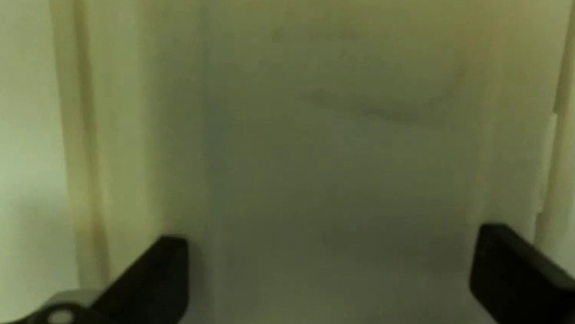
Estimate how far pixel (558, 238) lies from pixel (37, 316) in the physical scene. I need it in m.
0.223

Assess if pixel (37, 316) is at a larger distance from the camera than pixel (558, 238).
no

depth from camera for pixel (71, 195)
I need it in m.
0.204

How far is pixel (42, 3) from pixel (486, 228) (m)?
0.159

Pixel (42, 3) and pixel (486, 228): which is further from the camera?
pixel (42, 3)

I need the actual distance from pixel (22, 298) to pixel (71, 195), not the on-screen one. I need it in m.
0.049

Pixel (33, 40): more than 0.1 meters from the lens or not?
yes

